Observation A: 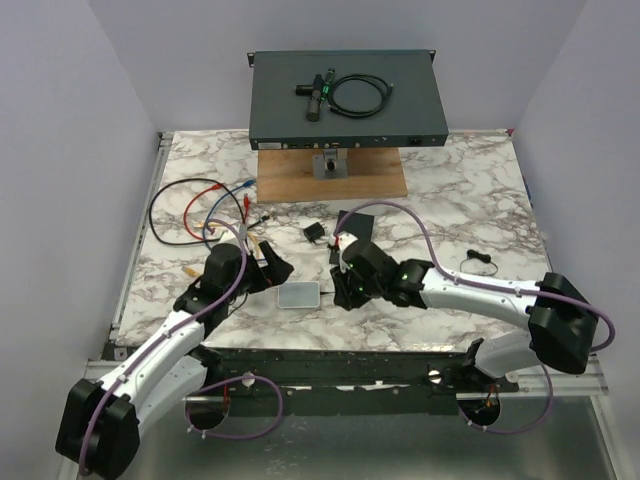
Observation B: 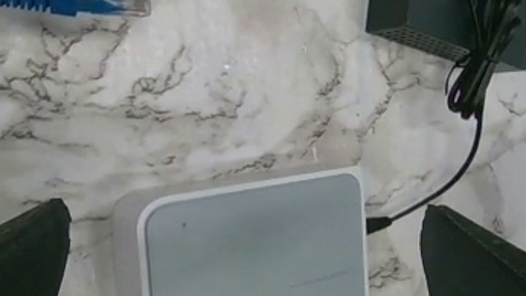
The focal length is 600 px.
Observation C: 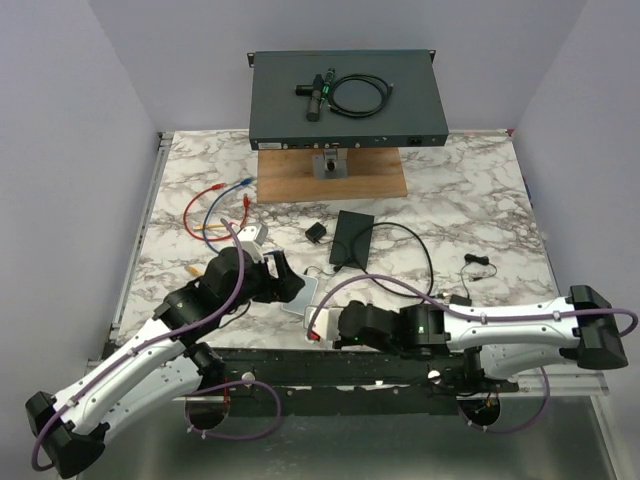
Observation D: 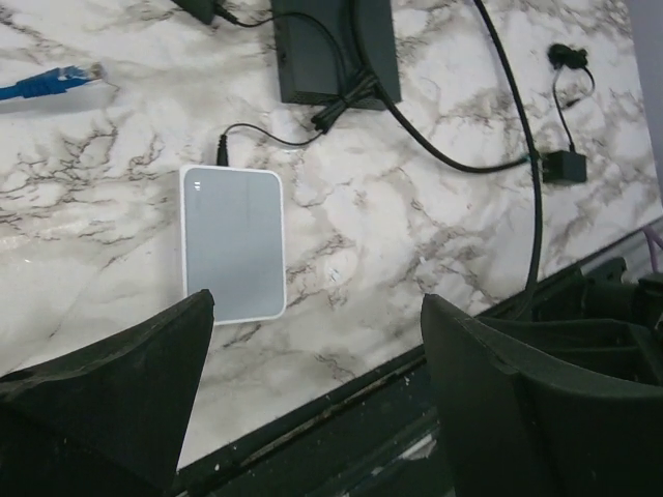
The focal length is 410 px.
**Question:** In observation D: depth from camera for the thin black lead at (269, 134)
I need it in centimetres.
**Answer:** In camera coordinates, the thin black lead at (269, 134) has a depth of 30.6 cm.

